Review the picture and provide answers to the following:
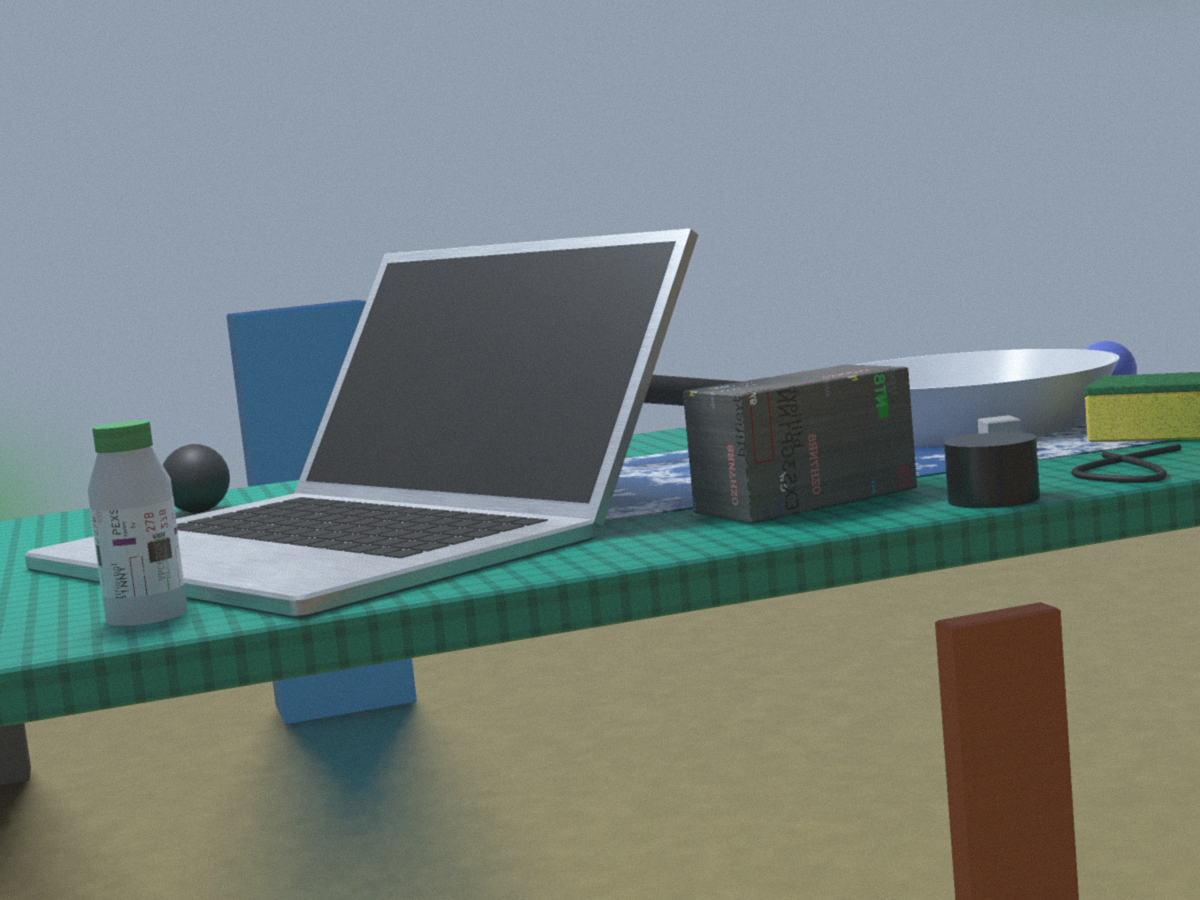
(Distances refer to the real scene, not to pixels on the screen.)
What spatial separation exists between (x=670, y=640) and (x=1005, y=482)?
3615mm

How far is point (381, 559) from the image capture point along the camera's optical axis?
980 millimetres

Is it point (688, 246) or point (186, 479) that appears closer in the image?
point (688, 246)

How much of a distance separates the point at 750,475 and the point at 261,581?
28.9cm

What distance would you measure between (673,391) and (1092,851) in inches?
75.71

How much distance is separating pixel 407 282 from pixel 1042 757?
166.9 centimetres

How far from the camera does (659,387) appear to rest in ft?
4.242

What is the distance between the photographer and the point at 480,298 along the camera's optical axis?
1.210 meters

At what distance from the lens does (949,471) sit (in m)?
1.034

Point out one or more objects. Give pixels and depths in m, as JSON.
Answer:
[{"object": "laptop", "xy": [450, 427], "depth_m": 1.173}]

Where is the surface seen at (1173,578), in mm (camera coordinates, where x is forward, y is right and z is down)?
(4731, 1547, 347)

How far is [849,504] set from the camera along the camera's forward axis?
1074 mm

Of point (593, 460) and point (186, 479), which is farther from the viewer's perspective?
point (186, 479)

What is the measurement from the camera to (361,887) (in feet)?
10.080

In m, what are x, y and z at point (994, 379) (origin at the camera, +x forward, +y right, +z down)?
(1.439, 0.324, -0.058)

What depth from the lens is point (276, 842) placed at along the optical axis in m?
3.346

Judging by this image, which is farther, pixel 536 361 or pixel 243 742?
pixel 243 742

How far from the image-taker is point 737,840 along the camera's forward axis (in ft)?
10.235
